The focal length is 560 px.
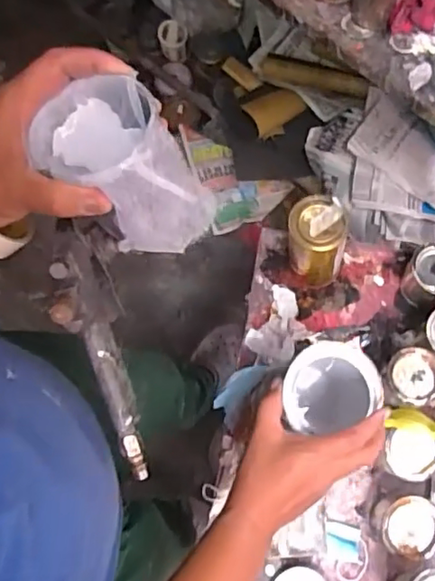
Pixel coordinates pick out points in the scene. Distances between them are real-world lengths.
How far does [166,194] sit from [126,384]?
0.16 m

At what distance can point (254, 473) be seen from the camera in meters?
0.52

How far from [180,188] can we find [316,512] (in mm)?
471

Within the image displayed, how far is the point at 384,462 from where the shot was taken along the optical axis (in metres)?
0.66

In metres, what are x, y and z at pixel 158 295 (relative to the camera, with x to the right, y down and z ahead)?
(-0.132, 0.015, 1.433)

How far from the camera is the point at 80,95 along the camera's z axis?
0.39 meters

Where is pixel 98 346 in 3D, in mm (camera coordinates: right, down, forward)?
(-82, 42, 437)

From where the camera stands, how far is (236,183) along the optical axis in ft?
5.12

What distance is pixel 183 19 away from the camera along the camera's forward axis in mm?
1500

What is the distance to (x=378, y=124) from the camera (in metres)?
1.29

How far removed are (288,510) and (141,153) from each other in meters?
0.34

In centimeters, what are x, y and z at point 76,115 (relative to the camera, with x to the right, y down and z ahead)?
(-8.7, -11.4, 39.7)

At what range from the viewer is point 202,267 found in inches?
57.93

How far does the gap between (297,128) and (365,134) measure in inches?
7.29

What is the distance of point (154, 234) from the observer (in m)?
0.40

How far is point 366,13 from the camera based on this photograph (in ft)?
2.80

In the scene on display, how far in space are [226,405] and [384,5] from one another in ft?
2.08
